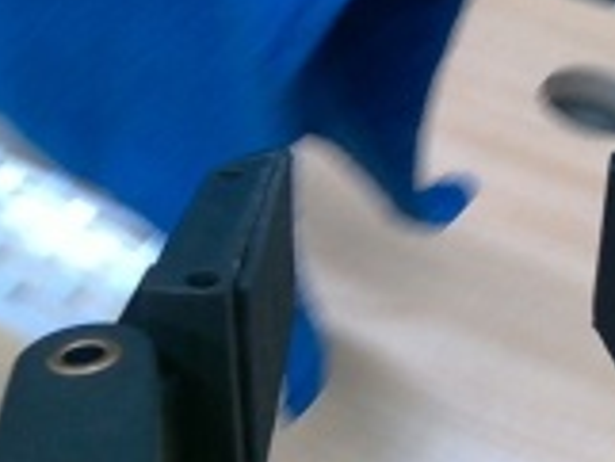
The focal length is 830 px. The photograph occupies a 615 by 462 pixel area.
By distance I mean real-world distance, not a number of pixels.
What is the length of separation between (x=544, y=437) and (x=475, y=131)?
141mm

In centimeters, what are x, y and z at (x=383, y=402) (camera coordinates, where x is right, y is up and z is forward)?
(2.4, -5.2, 25.2)

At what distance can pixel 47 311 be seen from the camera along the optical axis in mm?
254

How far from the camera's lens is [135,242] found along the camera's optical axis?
0.905 ft

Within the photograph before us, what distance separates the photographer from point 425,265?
0.290 meters

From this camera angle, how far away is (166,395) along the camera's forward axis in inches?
2.91

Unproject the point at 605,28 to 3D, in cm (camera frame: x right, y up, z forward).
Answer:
(14.9, 10.1, 39.9)

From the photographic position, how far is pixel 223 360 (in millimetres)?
75

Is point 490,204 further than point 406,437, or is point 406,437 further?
point 490,204

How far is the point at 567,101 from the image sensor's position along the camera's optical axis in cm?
36.0

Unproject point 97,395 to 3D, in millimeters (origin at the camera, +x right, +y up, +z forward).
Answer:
(-16, -13, 67)

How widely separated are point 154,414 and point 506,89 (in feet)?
1.058

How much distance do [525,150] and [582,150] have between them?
0.025 m

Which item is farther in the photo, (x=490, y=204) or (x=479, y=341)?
(x=490, y=204)

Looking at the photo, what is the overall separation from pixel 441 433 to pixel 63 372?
0.630 ft

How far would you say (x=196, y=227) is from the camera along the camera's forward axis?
0.282 ft

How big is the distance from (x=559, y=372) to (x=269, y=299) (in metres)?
0.198

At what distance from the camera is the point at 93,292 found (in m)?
0.261

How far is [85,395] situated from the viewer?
2.63 inches

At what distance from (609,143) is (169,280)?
30.2 cm
